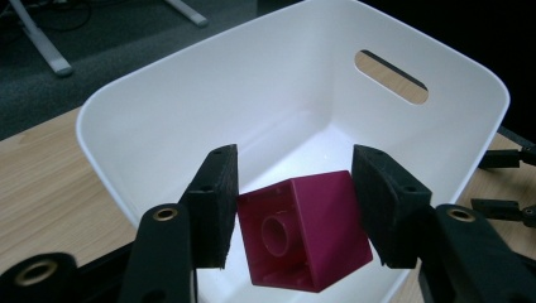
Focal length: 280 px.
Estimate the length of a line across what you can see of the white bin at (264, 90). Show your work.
Real span ≈ 27.9 cm
Edge pixels: (78, 122), (506, 93)
Span in the image = √((506 - 78)² + (122 - 93)²) = 429 px
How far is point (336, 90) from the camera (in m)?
0.323
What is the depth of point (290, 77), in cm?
30.2
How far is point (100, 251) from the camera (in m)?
0.244
